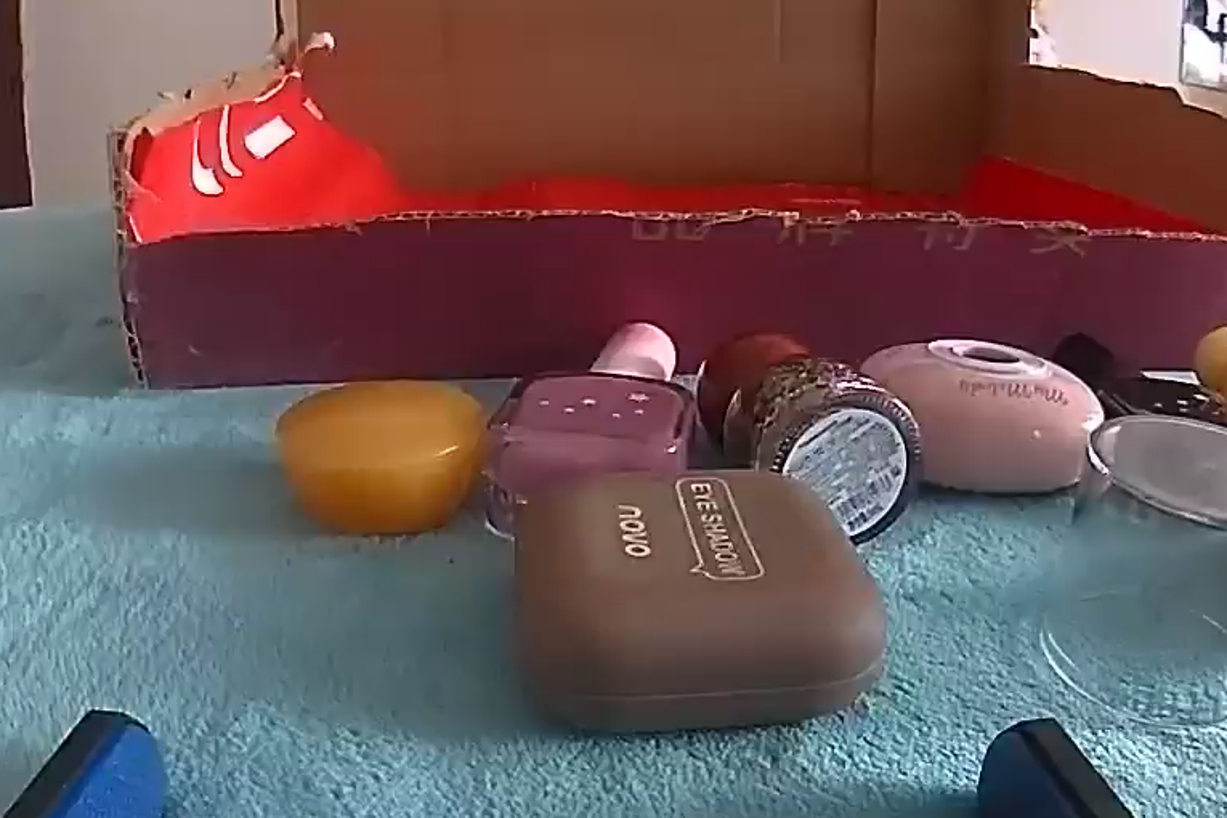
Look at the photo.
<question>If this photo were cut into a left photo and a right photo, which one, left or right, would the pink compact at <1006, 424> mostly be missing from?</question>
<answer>left</answer>
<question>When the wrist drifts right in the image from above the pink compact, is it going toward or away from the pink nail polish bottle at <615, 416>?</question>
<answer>away from</answer>
